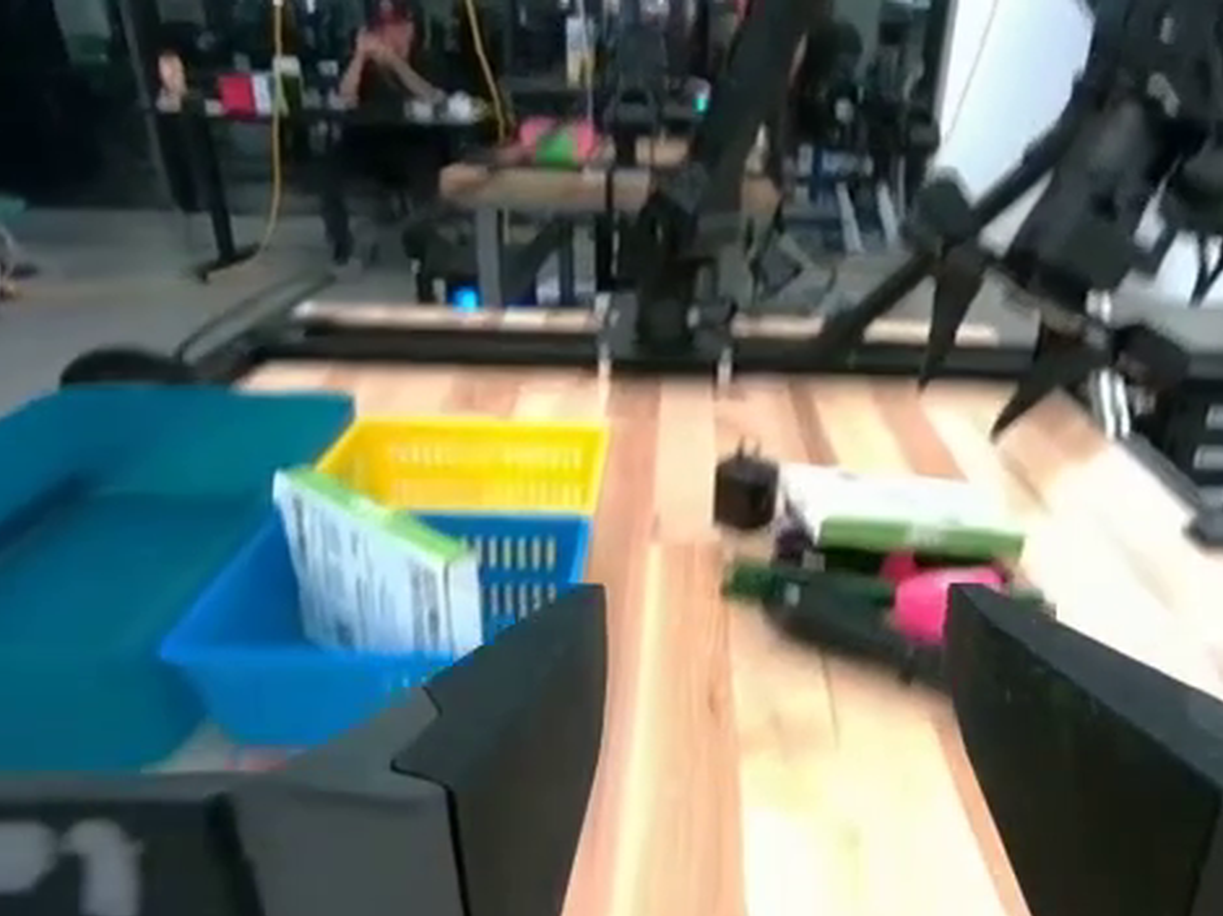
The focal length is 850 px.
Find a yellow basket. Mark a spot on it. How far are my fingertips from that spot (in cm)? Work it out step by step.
Where the fingertips would meet: pixel (787, 624), depth: about 11.0 cm
Yellow basket: pixel (451, 464), depth: about 51.7 cm
Forward = object depth - fingertip depth = 51.7 - 11.0 = 40.7 cm
Right of the fingertips: about -16.8 cm
Down from the fingertips: about -2.6 cm
Straight-line distance = sqrt(forward^2 + right^2 + down^2) = sqrt(40.7^2 + (-16.8)^2 + (-2.6)^2) = 44.1 cm
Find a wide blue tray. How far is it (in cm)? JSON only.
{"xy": [58, 529], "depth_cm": 48.6}
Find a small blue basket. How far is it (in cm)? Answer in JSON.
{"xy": [290, 690], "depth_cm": 31.9}
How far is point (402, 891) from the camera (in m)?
0.052
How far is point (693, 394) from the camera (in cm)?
73.6
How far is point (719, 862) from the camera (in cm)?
30.8
